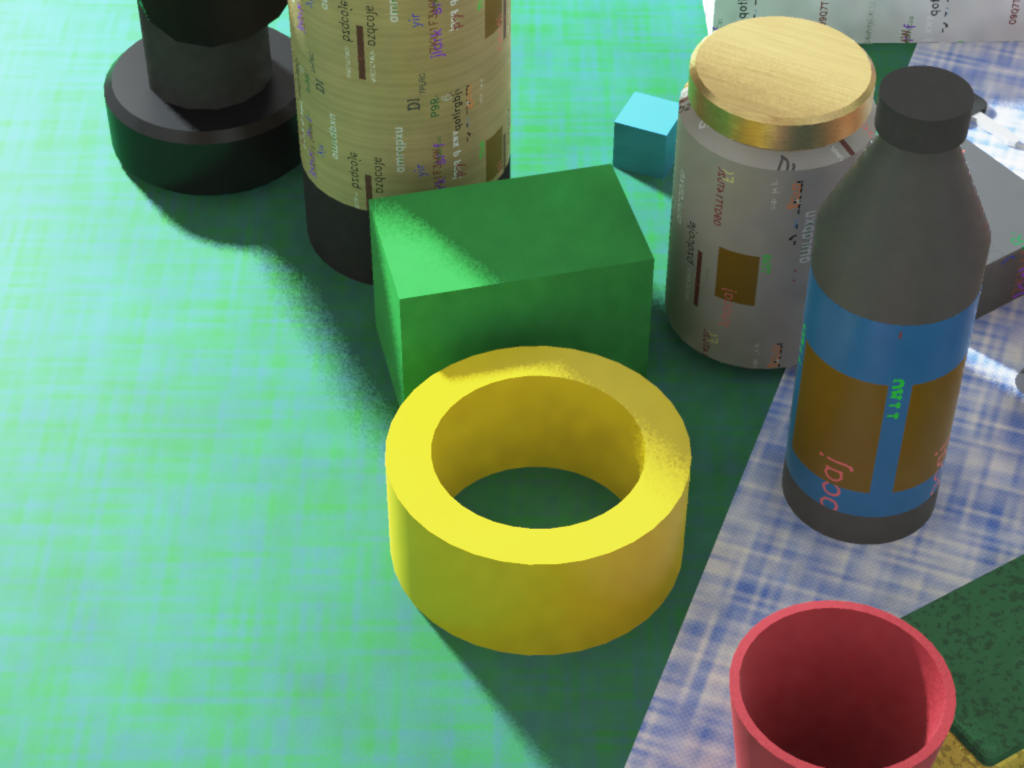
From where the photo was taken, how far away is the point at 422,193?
80.4cm

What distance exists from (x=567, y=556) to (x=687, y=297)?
0.531 feet

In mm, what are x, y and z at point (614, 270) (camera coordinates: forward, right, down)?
(775, 38, -43)

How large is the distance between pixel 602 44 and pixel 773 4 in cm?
8.4

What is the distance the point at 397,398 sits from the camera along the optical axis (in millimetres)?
814

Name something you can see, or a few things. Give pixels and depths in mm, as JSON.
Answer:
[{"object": "jar", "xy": [759, 180], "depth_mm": 756}, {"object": "block", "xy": [646, 136], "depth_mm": 906}]

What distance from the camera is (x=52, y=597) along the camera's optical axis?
2.432ft

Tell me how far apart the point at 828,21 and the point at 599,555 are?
39.1cm

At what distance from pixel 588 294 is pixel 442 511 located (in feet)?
0.39

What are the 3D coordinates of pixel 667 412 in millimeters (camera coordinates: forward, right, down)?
(742, 56, 10)

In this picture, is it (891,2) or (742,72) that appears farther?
(891,2)

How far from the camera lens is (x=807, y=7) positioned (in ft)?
3.21

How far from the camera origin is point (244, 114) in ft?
2.93

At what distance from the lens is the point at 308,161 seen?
33.33 inches

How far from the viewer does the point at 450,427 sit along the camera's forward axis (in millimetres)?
751

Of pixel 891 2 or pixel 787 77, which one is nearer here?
pixel 787 77

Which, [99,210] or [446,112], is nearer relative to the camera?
[446,112]

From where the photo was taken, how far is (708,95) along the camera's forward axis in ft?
2.47
